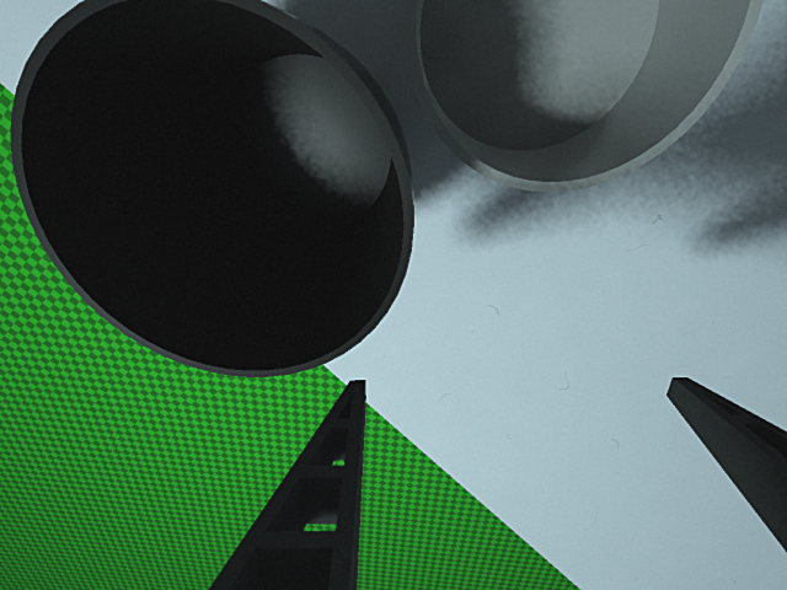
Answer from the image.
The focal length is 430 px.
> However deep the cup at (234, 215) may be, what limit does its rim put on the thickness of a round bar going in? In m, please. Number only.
0.079
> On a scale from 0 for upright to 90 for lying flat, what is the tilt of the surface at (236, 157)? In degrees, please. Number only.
90
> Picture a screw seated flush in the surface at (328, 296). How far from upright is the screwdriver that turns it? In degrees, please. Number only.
85
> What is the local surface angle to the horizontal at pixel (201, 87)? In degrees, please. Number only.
81
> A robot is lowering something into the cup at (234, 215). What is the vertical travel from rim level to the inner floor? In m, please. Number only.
0.081
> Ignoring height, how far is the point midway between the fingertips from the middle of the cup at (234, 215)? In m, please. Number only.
0.089
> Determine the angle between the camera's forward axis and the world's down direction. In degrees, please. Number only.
29
